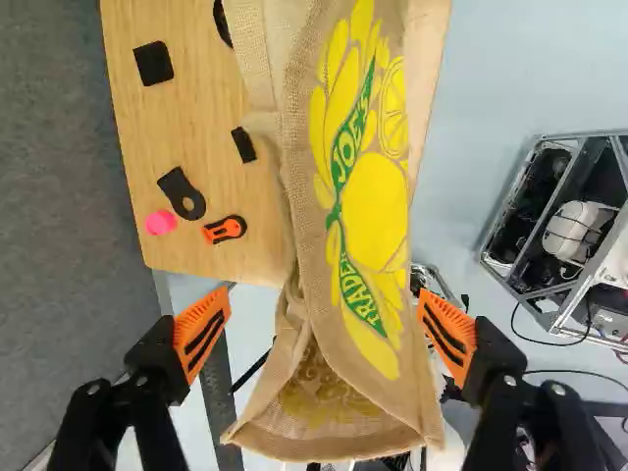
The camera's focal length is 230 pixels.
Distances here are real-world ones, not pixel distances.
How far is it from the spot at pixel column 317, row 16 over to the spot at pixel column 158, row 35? 45.7 centimeters
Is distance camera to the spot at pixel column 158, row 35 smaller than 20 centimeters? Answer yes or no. no
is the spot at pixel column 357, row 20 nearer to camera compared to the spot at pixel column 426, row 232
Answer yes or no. yes
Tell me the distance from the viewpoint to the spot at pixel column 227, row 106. 42.0 centimeters
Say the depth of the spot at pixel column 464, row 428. 148.4 centimeters
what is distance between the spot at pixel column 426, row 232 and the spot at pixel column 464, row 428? 135.6 centimeters
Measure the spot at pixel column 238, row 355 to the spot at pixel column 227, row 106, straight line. 166.6 centimeters
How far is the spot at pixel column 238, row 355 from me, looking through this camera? 165.5 centimeters
